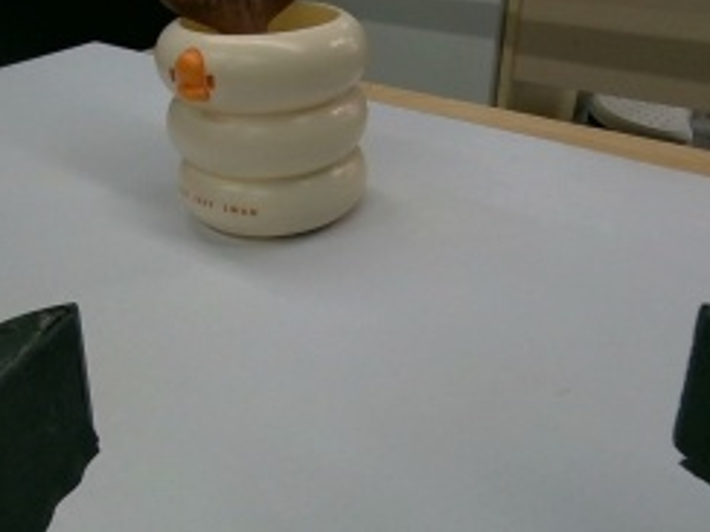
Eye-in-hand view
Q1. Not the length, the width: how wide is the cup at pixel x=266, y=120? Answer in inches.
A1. roughly 3.8in

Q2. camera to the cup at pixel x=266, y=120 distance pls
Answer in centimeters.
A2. roughly 28.9cm

